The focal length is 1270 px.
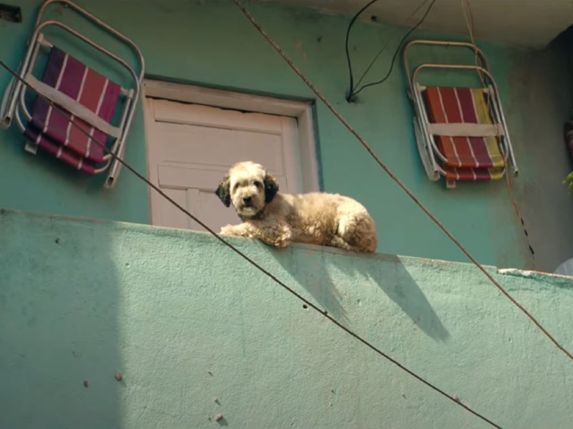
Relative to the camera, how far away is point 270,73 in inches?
371

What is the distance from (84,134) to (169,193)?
30.0 inches

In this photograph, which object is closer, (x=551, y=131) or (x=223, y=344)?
(x=223, y=344)

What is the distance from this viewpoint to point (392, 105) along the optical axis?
9.79 metres

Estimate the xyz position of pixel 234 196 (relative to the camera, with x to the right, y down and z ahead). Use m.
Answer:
(-0.31, -0.11, 7.47)

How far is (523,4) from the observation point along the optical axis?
9855mm

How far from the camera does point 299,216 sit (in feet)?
25.2

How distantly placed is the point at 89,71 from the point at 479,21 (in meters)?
3.28

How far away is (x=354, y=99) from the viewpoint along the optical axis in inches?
380

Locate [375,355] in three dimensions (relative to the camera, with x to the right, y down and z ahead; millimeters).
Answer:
(513, 813, 7293)

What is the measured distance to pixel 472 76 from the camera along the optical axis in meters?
10.2

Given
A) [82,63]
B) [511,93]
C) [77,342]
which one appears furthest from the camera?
[511,93]

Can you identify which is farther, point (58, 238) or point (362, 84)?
point (362, 84)

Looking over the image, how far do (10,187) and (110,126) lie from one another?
2.80 feet

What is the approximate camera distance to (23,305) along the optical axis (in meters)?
6.39

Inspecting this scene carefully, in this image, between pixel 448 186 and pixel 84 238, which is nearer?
pixel 84 238

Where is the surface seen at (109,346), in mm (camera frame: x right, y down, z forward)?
(-905, 675, 6514)

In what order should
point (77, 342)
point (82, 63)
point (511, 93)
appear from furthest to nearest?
point (511, 93)
point (82, 63)
point (77, 342)

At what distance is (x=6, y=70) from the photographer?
854 centimetres

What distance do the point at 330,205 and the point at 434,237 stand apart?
1.81 metres

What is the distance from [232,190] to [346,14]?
2.89m

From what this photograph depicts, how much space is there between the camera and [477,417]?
745cm

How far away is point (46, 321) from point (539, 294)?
3.25 meters
